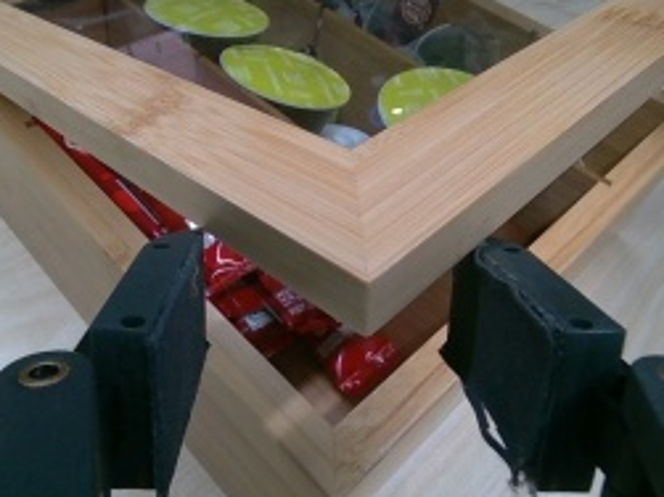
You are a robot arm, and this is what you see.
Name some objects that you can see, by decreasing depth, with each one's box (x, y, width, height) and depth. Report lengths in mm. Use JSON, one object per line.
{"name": "red candy packet", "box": [317, 330, 88, 72], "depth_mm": 204}
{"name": "red candy packet", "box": [34, 119, 154, 122], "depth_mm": 197}
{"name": "red candy packet", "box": [233, 309, 63, 48], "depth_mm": 194}
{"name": "red candy packet", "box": [259, 272, 80, 66], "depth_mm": 193}
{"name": "red candy packet", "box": [212, 283, 55, 37], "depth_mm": 190}
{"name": "red candy packet", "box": [204, 233, 53, 66], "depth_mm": 184}

